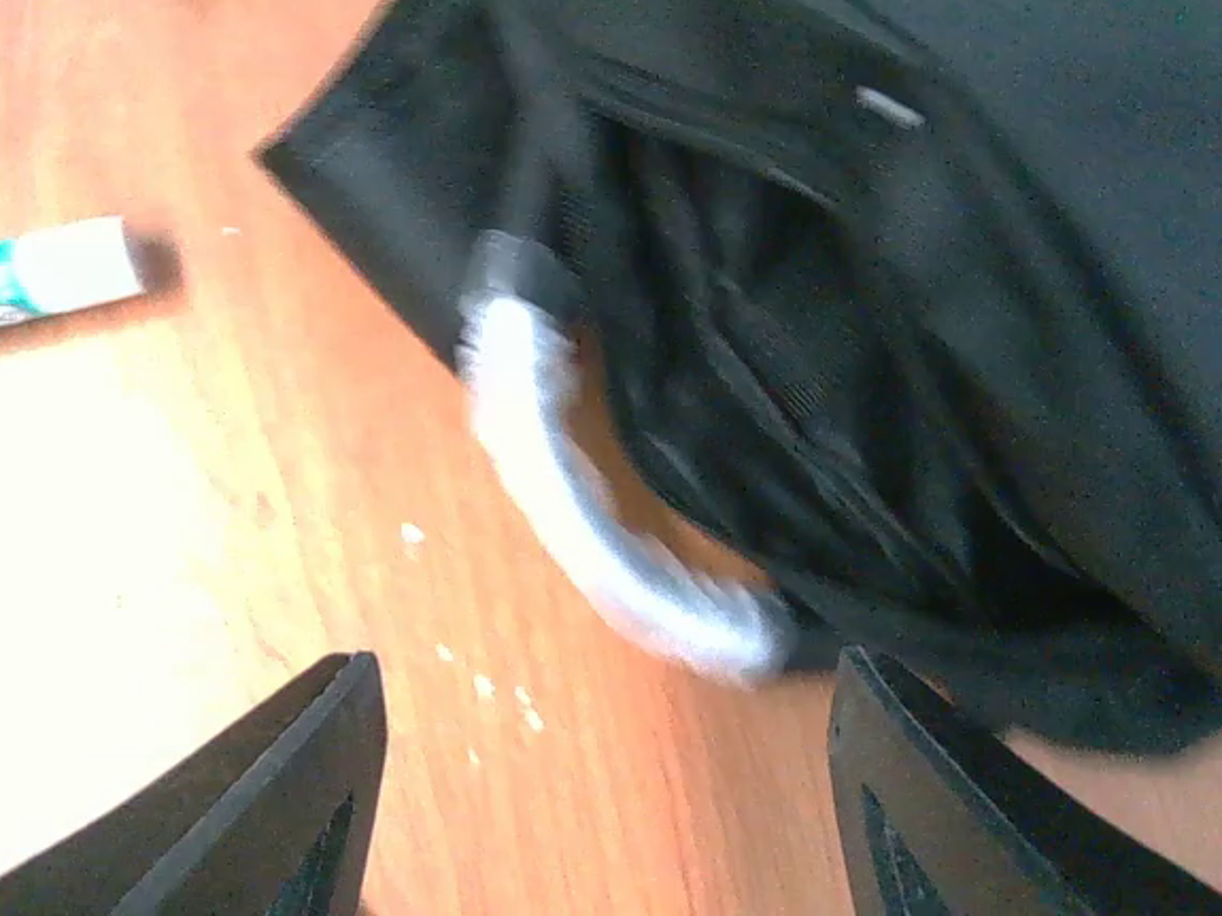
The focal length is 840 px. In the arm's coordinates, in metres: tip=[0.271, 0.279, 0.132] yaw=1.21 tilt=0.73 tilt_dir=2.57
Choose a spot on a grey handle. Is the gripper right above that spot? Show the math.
Grey handle: at (579, 502)
Going straight down, the gripper lands at: (522, 660)
Error right in the image ≈ 0.007 m
Error up in the image ≈ 0.033 m
Image right, in the arm's axes = (cos(yaw), sin(yaw)) = (cos(1.21), sin(1.21)) = (0.353, 0.936)
Image up, in the arm's axes = (-sin(yaw), cos(yaw)) = (-0.936, 0.353)
Move = error right × image right + error up × image up = 0.007 × (0.353, 0.936) + 0.033 × (-0.936, 0.353) = (-0.028, 0.018) m
Target = tip + move = (0.271, 0.279) + (-0.028, 0.018) = (0.243, 0.297) m
Distance to move = √((-0.028)² + 0.018²) = 0.033 m
Lined up (within 0.02 m)? 0.033 ≥ 0.02, so no
